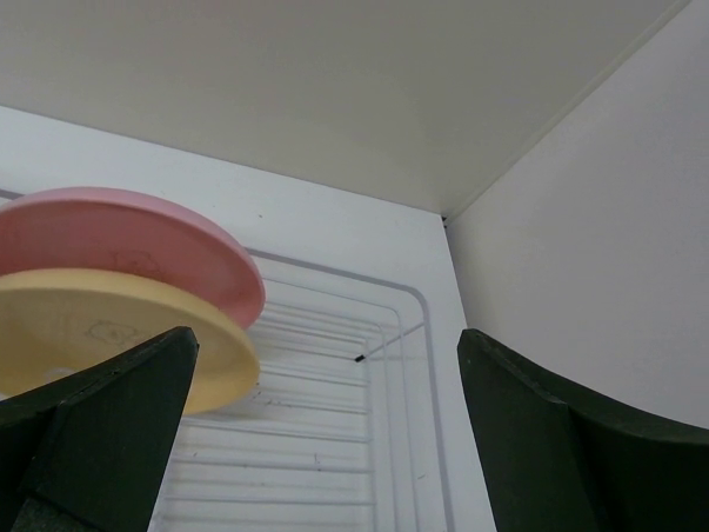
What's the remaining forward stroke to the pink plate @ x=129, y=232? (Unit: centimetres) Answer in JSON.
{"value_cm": 12.9}

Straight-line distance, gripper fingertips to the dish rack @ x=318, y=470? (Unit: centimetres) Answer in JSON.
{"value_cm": 33.5}

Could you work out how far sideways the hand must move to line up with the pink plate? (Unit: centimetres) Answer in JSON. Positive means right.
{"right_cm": -13.1}

